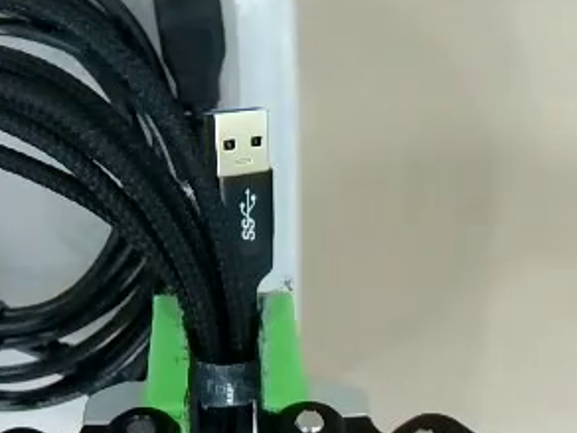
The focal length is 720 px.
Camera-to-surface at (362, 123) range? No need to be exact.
28 cm
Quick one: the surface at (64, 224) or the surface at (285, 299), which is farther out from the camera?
the surface at (64, 224)
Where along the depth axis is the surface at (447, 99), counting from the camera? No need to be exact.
28 cm
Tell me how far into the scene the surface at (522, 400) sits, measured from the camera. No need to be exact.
32 cm
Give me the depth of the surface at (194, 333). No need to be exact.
14 cm
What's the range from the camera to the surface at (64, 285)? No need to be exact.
28 cm
